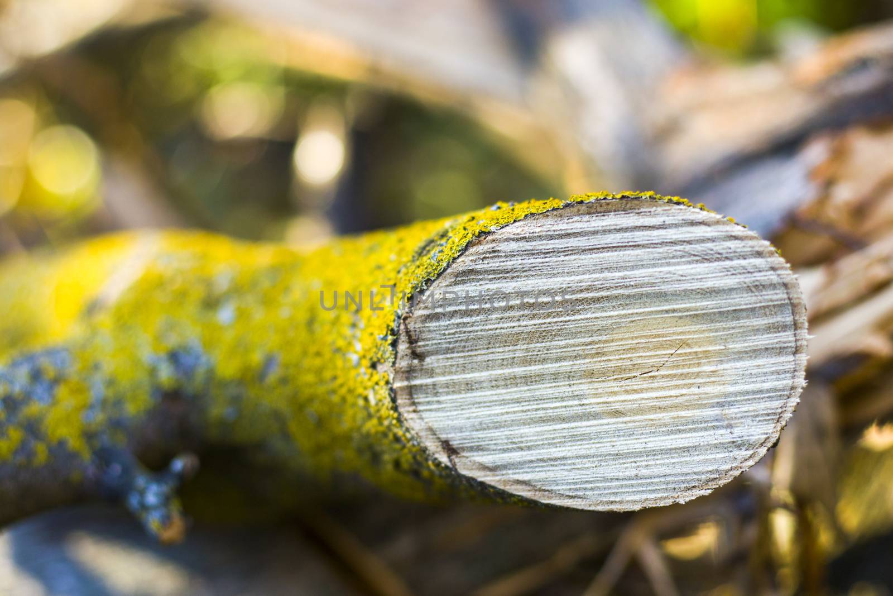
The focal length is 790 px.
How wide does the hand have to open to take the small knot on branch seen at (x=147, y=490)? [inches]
0.5 in
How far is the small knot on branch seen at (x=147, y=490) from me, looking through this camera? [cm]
12.6 cm
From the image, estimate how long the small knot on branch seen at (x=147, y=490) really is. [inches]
0.7 in
